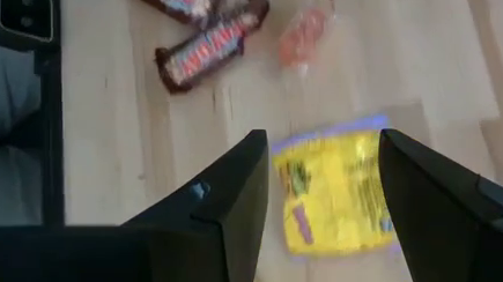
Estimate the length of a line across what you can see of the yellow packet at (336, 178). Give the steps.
Actual span ≈ 7.9 cm
Endpoints: (328, 128), (349, 255)
Span in pixels = √((349 − 328)² + (255 − 128)²) = 129 px
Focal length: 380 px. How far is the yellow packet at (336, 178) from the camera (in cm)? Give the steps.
Depth = focal length × actual span / span in pixels = 380 × 7.9 / 129 = 23.3 cm
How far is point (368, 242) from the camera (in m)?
0.23
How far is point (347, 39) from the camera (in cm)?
25.8
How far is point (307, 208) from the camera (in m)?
0.23
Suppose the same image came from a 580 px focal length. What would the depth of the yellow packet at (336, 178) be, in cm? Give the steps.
Depth = focal length × actual span / span in pixels = 580 × 7.9 / 129 = 35.5 cm
